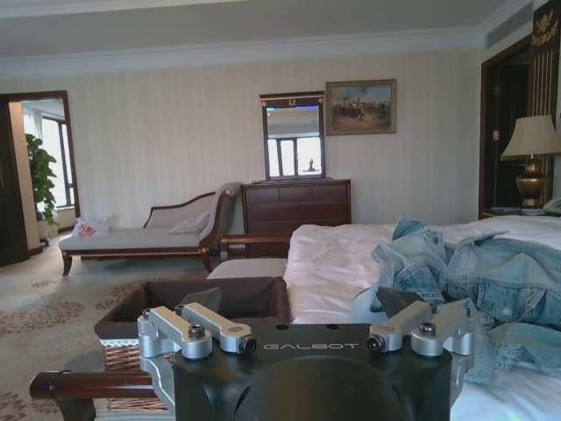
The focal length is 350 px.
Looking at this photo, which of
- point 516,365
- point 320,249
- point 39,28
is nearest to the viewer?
point 516,365

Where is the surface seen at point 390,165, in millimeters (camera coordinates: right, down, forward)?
(1288, -592, 4092)

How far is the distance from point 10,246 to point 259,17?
3.979 metres

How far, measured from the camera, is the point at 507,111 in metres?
3.778

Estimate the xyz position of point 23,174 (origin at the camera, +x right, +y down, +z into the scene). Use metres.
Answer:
(-3.361, -0.536, 4.449)

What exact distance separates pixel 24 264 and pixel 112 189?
1402 mm

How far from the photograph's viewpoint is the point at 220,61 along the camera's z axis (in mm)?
4013

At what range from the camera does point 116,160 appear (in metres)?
4.197

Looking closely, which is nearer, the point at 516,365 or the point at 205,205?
the point at 516,365

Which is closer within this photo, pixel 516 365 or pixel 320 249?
pixel 516 365

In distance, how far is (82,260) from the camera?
13.717ft

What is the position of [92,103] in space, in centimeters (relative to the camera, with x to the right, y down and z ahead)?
(-227.8, -134.0, 412.4)

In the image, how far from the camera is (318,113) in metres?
4.017

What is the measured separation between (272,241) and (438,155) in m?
2.773

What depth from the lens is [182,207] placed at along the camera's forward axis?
4084 millimetres

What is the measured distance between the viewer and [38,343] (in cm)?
211.6

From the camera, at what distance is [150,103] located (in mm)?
4100

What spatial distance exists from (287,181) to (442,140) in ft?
6.301

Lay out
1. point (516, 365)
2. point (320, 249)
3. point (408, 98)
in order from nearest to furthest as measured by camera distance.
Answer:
point (516, 365)
point (320, 249)
point (408, 98)

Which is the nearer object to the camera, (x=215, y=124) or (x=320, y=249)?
(x=320, y=249)

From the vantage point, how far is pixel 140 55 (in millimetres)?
4035

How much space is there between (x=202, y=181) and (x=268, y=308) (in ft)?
11.050

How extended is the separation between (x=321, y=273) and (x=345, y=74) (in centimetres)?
341.1
